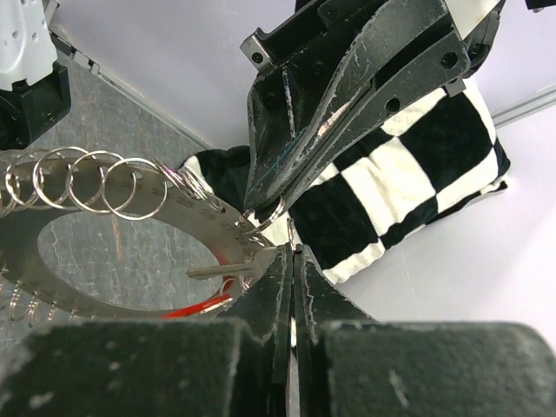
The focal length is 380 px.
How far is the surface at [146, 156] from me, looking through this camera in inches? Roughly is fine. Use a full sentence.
Along the camera's viewing axis, the surface at [146, 156] is 25 inches out.
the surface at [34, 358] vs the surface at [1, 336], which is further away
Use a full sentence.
From the camera's viewpoint, the farther of the surface at [34, 358] and the surface at [1, 336] is the surface at [1, 336].
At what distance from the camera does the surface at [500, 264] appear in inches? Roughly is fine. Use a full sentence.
The estimated depth of the surface at [500, 264] from the camera is 29 inches.
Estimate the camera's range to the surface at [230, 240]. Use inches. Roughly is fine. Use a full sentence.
The estimated depth of the surface at [230, 240] from the camera is 7 inches.
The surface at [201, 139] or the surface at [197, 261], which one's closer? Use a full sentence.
Checking the surface at [197, 261] against the surface at [201, 139], the one with less depth is the surface at [197, 261].
